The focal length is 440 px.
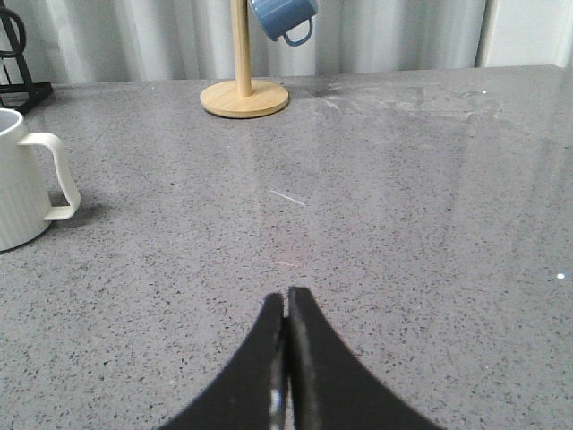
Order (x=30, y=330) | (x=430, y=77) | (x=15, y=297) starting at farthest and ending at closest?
(x=430, y=77) → (x=15, y=297) → (x=30, y=330)

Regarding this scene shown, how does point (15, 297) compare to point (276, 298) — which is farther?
point (15, 297)

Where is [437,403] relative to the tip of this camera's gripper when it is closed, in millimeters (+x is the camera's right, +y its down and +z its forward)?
(79, 75, 122)

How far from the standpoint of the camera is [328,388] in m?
0.07

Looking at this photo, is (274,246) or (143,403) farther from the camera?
(274,246)

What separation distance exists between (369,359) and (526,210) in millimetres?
223

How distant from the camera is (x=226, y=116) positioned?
600 millimetres

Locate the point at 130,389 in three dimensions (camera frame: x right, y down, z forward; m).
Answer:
(-0.087, 0.104, 0.252)

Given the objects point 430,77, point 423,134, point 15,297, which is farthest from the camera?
point 430,77

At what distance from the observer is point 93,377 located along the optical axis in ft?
0.85

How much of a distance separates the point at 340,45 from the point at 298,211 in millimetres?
458

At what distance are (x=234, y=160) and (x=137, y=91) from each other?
30.7 centimetres

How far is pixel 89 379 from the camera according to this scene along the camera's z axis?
0.26 meters

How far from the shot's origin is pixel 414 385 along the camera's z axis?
0.813ft

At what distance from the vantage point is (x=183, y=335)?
0.28 meters

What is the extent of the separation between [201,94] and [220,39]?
0.14 m

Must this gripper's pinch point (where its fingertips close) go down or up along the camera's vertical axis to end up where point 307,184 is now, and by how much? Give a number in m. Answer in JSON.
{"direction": "up", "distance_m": 0.052}

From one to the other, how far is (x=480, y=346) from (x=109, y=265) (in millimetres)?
267

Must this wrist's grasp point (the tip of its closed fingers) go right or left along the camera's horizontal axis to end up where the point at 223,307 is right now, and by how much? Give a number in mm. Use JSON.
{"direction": "left", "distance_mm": 44}

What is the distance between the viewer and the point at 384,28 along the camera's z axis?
739mm

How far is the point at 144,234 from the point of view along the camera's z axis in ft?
1.24

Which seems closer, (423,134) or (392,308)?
(392,308)

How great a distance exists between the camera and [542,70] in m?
0.72

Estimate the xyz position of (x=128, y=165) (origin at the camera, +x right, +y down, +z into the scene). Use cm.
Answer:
(-17.1, -4.3, 48.8)

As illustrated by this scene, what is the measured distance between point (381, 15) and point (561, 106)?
30.7cm

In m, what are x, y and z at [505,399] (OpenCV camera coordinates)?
(0.119, 0.105, 0.239)

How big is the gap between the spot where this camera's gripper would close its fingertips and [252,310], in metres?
0.19
